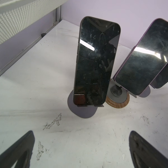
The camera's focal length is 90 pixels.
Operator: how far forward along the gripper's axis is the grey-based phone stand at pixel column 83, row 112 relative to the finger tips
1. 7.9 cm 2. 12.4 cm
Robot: 2
